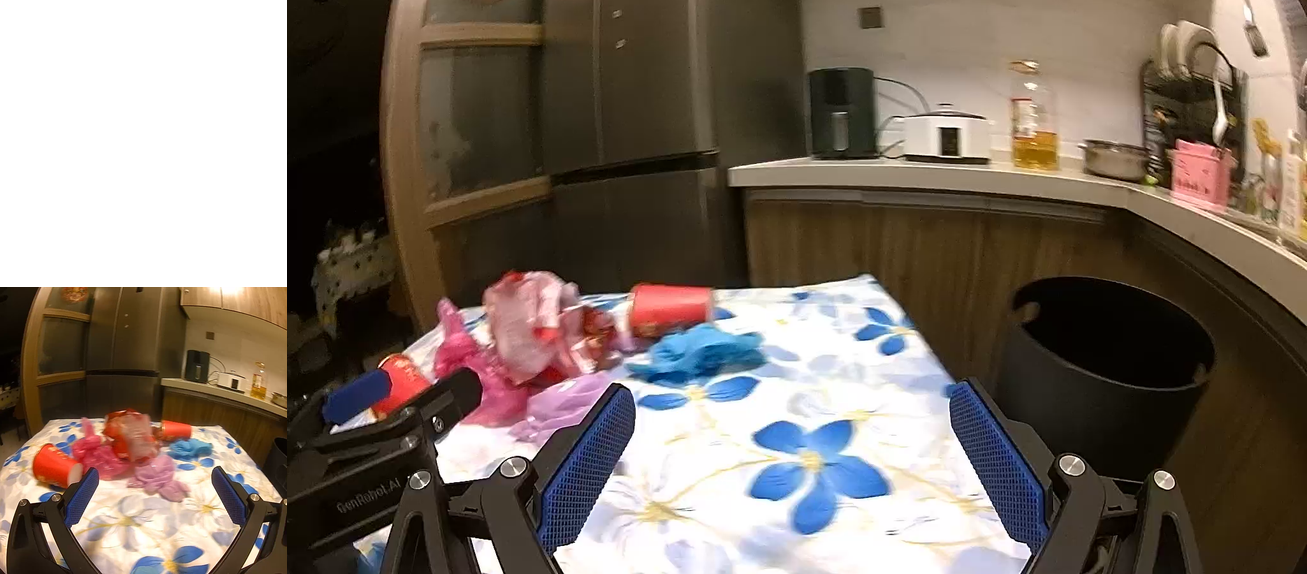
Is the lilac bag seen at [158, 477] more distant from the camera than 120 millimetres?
Yep.
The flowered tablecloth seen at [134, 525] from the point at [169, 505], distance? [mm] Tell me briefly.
Somewhere around 70 millimetres.
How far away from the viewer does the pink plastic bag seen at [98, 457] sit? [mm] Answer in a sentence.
I'd say 234 millimetres.
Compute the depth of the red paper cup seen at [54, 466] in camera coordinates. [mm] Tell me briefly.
186 millimetres or so.
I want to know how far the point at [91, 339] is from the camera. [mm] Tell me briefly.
Looks like 955 millimetres.
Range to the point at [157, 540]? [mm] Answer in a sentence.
It's roughly 142 millimetres from the lens.
